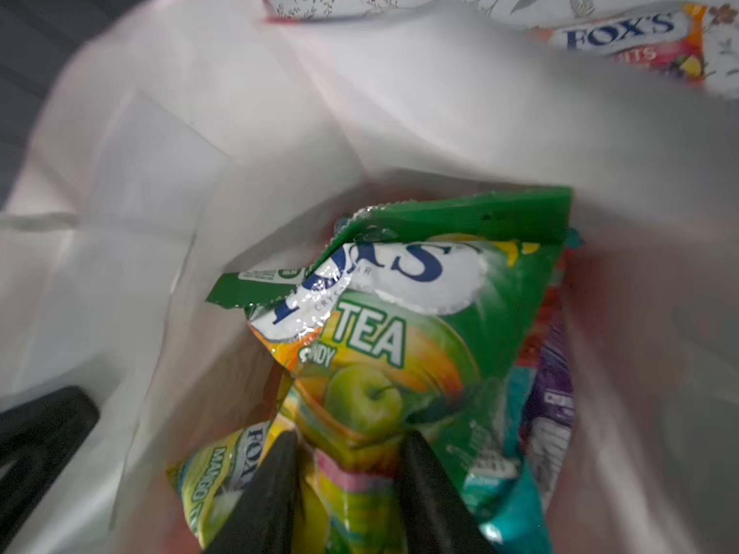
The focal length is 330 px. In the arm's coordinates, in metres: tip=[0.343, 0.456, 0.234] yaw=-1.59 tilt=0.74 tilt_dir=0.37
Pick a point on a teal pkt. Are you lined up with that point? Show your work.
Teal pkt: at (516, 508)
Going straight down, the gripper lands at: (355, 451)
Gap right in the image: about 0.043 m
Gap up in the image: about -0.010 m
Image right, in the arm's axes = (cos(yaw), sin(yaw)) = (cos(-1.59), sin(-1.59)) = (-0.019, -1.000)
Image up, in the arm's axes = (-sin(yaw), cos(yaw)) = (1.000, -0.019)
Move = gap right * image right + gap up * image up = 0.043 * (-0.019, -1.000) + (-0.010) * (1.000, -0.019) = (-0.011, -0.043) m
Goal = tip + move = (0.343, 0.456) + (-0.011, -0.043) = (0.332, 0.413) m
Length of the move = sqrt((-0.011)^2 + (-0.043)^2) = 0.044 m
Lined up (within 0.02 m)? 0.044 >= 0.02, so no
